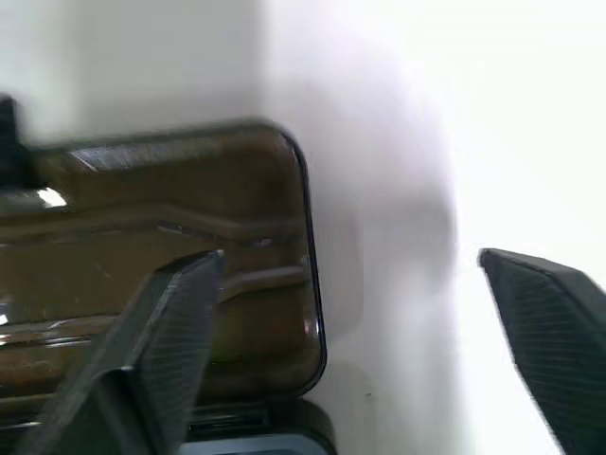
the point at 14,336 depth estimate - 4.3 inches
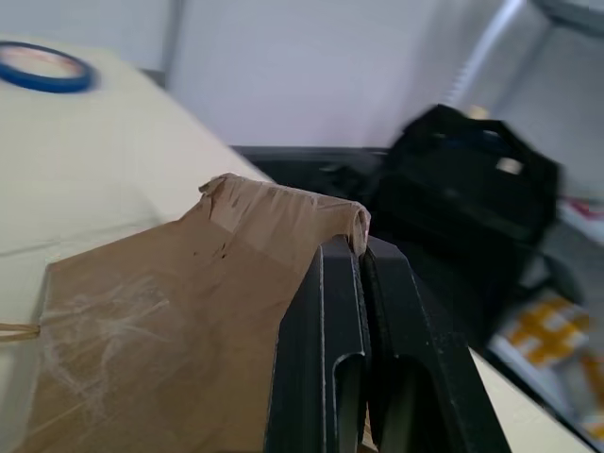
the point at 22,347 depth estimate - 6.8 inches
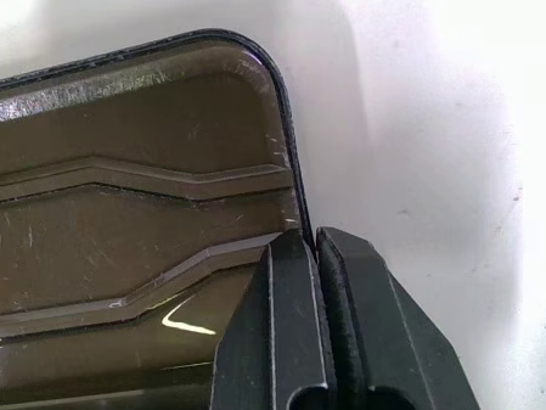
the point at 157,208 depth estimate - 3.9 inches
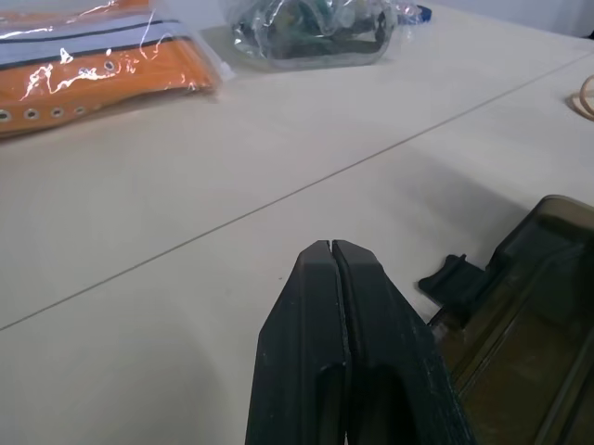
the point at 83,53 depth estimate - 11.3 inches
